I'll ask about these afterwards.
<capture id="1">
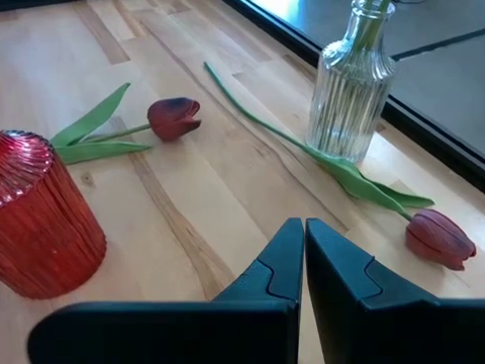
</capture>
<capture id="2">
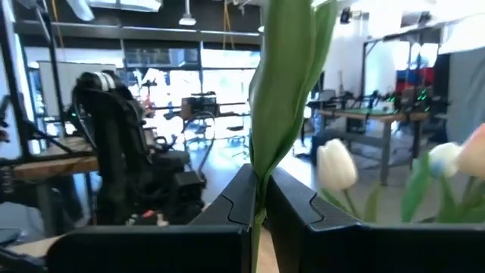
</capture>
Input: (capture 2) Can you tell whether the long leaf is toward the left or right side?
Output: right
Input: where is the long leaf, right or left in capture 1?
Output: left
